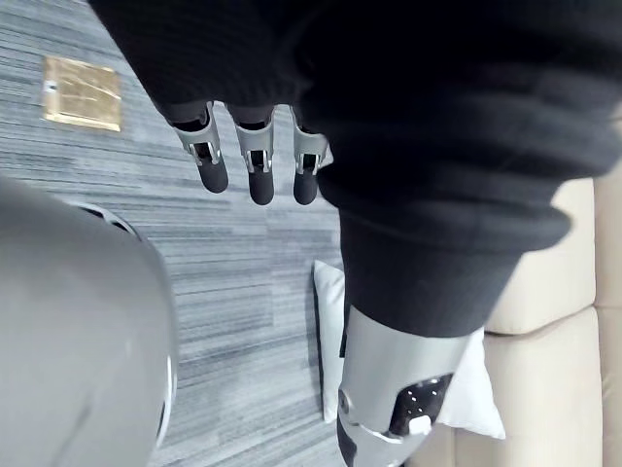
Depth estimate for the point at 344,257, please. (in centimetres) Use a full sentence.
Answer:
Seen from the camera, the point at 344,257 lies at a depth of 8.5 cm.
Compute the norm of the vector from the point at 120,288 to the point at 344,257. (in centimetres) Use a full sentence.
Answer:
The 3D distance between the point at 120,288 and the point at 344,257 comes to 6.7 cm.
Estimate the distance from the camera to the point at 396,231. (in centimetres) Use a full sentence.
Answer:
From the lens, the point at 396,231 is about 6.4 cm away.
